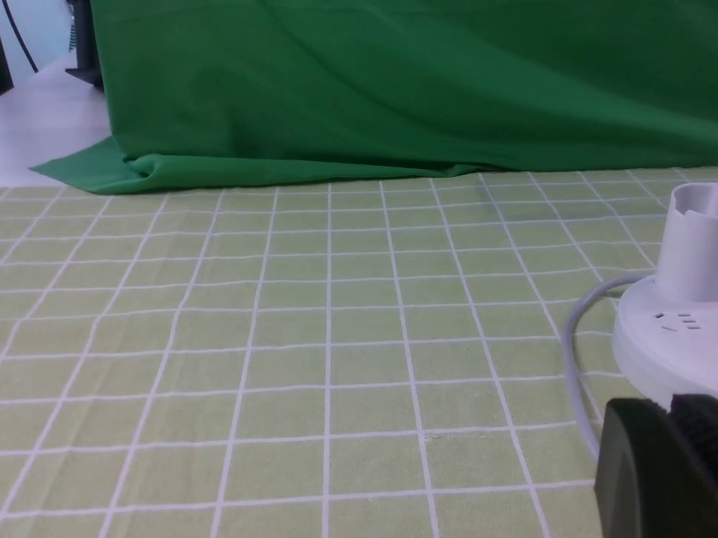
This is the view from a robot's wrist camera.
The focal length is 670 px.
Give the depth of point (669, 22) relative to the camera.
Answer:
Roughly 585mm
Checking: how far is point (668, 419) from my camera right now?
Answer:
Roughly 102mm
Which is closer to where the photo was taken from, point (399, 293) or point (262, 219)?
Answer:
Point (399, 293)
